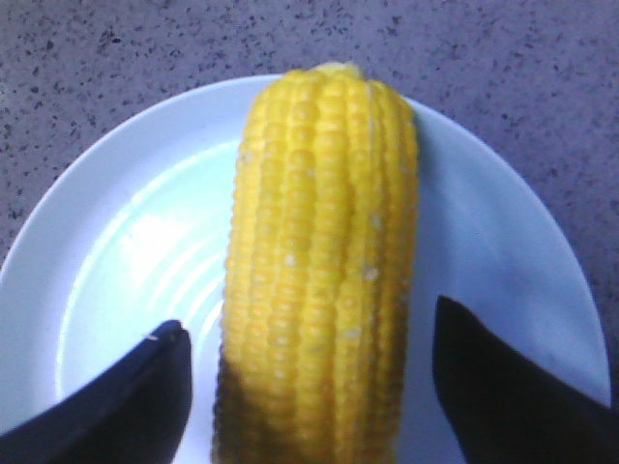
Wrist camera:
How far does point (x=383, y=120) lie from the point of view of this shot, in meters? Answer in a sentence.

The camera is separated from point (x=383, y=120) by 0.121 m.

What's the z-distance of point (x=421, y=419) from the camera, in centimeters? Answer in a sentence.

The range from the camera to point (x=421, y=419) is 9.7 cm.

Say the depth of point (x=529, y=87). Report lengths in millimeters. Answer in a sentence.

In camera coordinates, point (x=529, y=87) has a depth of 165 mm.

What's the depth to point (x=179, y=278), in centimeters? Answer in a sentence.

The range from the camera to point (x=179, y=278) is 16.4 cm.

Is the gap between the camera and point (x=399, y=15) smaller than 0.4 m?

Yes.

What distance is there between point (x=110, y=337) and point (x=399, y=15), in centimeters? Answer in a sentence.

Point (x=110, y=337) and point (x=399, y=15) sit about 15.1 cm from each other.

